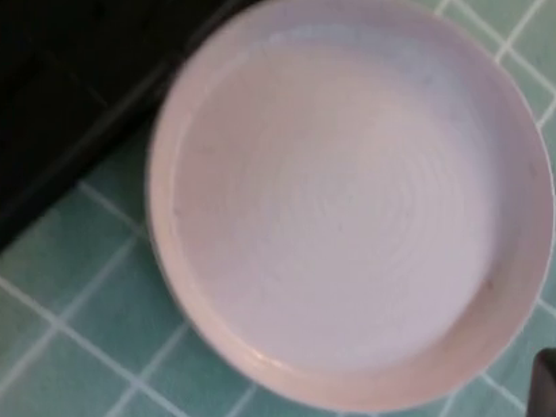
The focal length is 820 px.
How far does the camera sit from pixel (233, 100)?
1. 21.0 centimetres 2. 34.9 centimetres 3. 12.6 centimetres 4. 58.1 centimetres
2
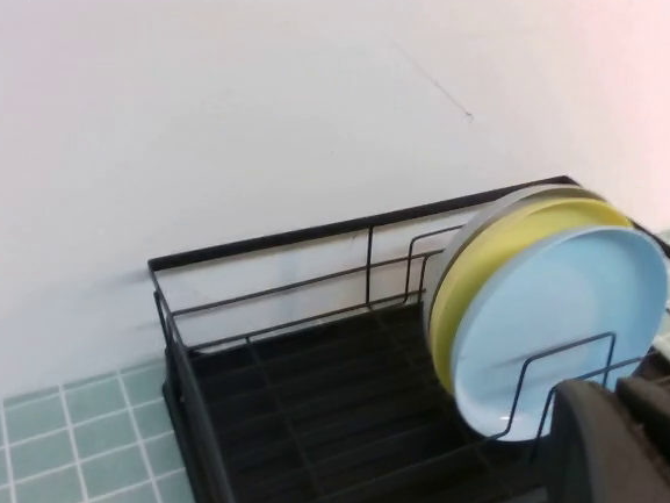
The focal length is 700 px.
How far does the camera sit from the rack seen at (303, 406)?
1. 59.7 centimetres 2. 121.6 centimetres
1
